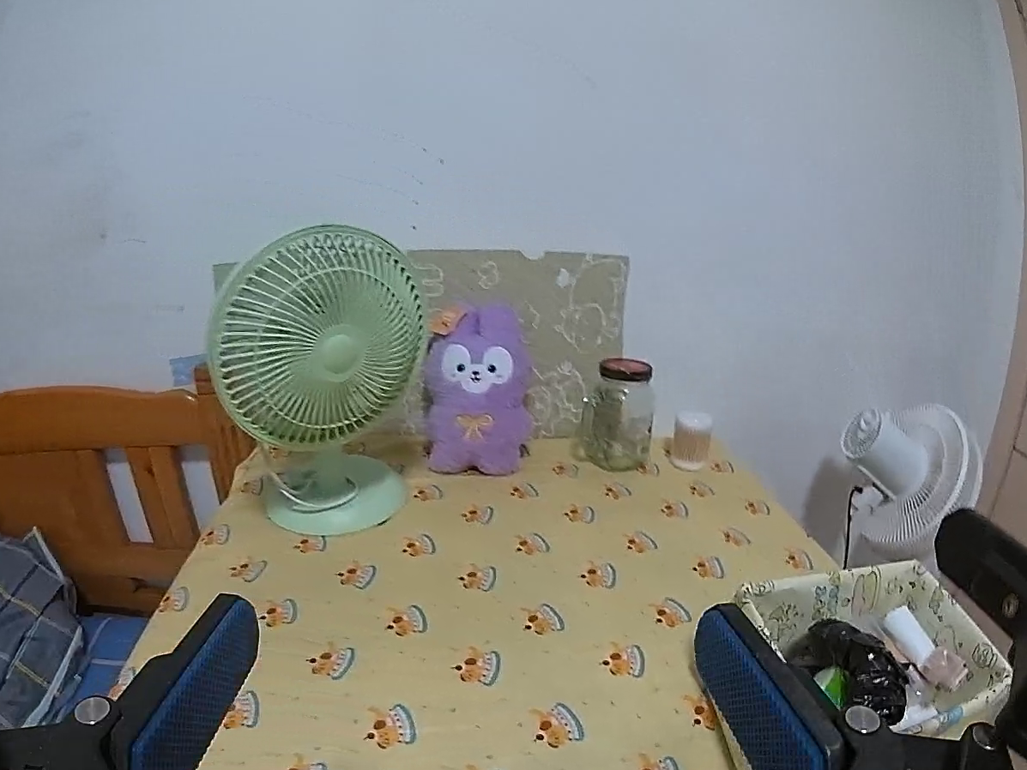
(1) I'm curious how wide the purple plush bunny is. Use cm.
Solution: 12.4 cm
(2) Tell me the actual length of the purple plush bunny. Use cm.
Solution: 21.4 cm
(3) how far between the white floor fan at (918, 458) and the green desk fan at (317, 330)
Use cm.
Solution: 90.2 cm
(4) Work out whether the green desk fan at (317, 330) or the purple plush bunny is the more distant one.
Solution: the purple plush bunny
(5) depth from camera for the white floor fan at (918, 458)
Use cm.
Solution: 64.4 cm
